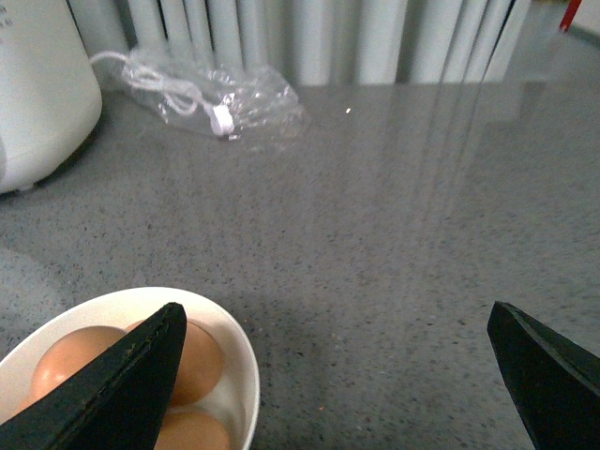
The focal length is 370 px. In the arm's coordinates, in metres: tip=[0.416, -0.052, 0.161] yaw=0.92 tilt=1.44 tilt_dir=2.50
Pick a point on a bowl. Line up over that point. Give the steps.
Bowl: pixel (232, 402)
Where the gripper would land: below the image
Error right in the image ≈ -0.042 m
Error up in the image ≈ 0.021 m
Image right, in the arm's axes = (cos(yaw), sin(yaw)) = (cos(0.92), sin(0.92)) = (0.606, 0.796)
Image up, in the arm's axes = (-sin(yaw), cos(yaw)) = (-0.796, 0.606)
Move = error right × image right + error up × image up = -0.042 × (0.606, 0.796) + 0.021 × (-0.796, 0.606) = (-0.042, -0.021) m
New position = tip + move = (0.416, -0.052) + (-0.042, -0.021) = (0.374, -0.073) m
Distance to move = √((-0.042)² + (-0.021)²) = 0.047 m
Lined up before moving (within 0.02 m)? 0.047 ≥ 0.02, so no
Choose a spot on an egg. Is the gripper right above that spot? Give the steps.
Egg: pixel (82, 346)
Where the gripper would land: below the image
Error right in the image ≈ -0.087 m
Error up in the image ≈ 0.013 m
Image right, in the arm's axes = (cos(yaw), sin(yaw)) = (cos(0.92), sin(0.92)) = (0.606, 0.796)
Image up, in the arm's axes = (-sin(yaw), cos(yaw)) = (-0.796, 0.606)
Move = error right × image right + error up × image up = -0.087 × (0.606, 0.796) + 0.013 × (-0.796, 0.606) = (-0.063, -0.061) m
New position = tip + move = (0.416, -0.052) + (-0.063, -0.061) = (0.353, -0.113) m
Distance to move = √((-0.063)² + (-0.061)²) = 0.088 m
Lined up (within 0.02 m)? 0.088 ≥ 0.02, so no
